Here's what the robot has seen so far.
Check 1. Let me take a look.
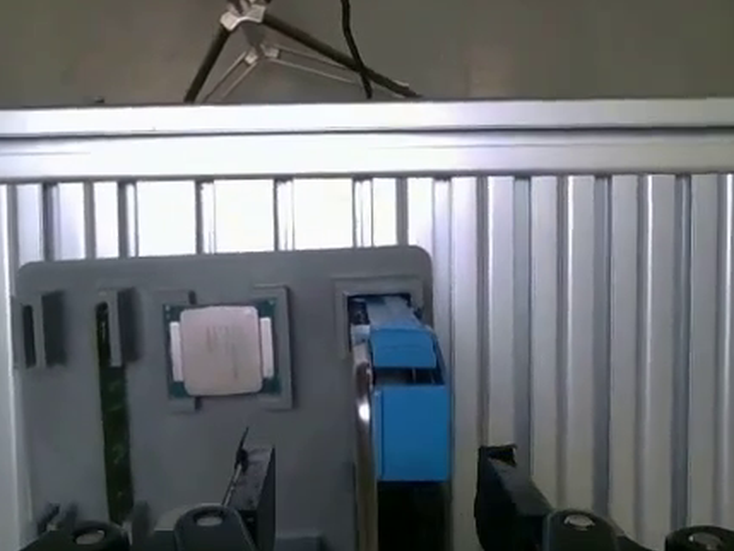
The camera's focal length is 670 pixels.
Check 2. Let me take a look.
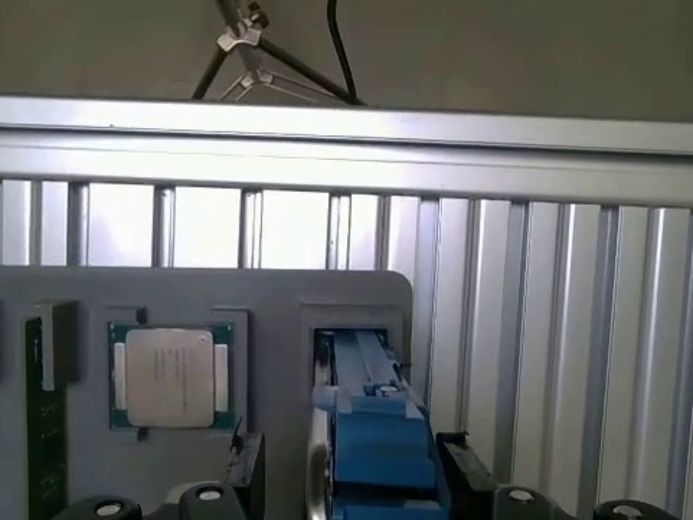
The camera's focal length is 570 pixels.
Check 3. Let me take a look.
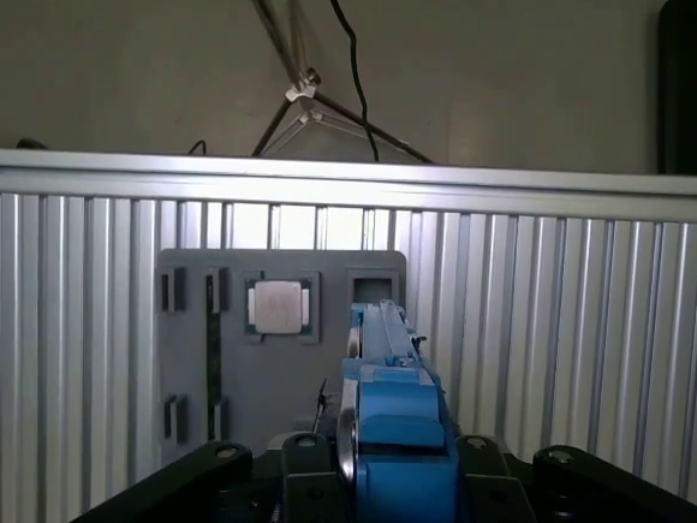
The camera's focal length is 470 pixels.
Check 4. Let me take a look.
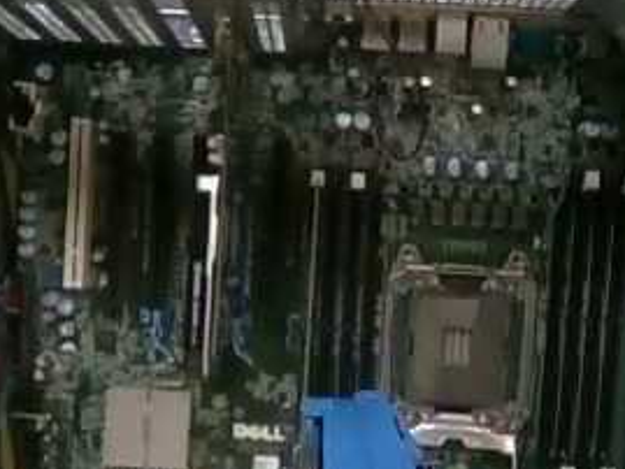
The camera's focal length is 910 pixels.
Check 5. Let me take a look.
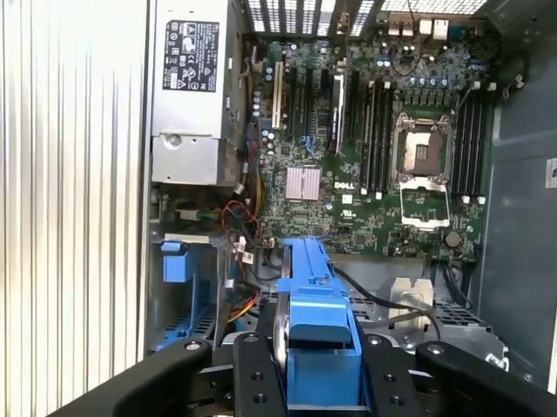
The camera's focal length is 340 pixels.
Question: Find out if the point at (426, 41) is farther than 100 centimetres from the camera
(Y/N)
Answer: N

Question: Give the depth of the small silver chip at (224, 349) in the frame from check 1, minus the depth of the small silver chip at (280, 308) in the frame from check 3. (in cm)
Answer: -6.1

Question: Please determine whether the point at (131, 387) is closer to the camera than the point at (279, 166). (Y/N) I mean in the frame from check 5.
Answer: Y

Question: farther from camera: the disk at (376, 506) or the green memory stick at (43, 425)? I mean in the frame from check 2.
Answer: green memory stick

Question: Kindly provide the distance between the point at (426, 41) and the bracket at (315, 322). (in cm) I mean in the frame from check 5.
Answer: 46.1

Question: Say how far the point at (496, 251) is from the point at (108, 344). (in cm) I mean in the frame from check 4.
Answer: 20.7

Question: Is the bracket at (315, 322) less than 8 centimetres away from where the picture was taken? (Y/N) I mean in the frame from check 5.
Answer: N

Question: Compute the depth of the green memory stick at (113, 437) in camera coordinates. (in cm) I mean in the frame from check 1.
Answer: 31.2

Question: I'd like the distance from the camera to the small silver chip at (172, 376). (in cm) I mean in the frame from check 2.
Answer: 23.0

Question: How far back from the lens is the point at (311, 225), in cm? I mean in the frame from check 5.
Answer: 47.0

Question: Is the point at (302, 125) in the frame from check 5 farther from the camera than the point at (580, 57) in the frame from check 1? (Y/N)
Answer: N

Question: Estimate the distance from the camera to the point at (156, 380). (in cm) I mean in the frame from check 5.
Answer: 8.3

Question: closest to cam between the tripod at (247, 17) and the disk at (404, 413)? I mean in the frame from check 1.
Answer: disk

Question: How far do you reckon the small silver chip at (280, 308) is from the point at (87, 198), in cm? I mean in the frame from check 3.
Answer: 19.3

